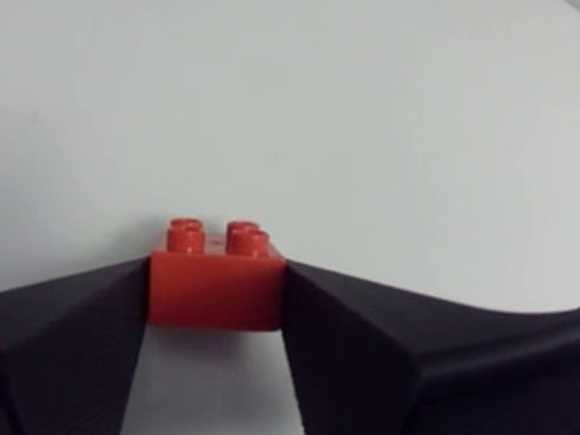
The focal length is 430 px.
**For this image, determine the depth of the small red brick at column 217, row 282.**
9.7 centimetres

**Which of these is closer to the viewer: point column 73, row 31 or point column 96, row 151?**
point column 96, row 151

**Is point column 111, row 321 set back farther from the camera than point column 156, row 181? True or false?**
false

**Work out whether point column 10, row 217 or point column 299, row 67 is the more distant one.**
point column 299, row 67

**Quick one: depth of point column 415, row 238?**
15.8 centimetres

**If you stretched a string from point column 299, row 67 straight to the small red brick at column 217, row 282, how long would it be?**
12.5 centimetres

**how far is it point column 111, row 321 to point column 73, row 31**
16.1 centimetres

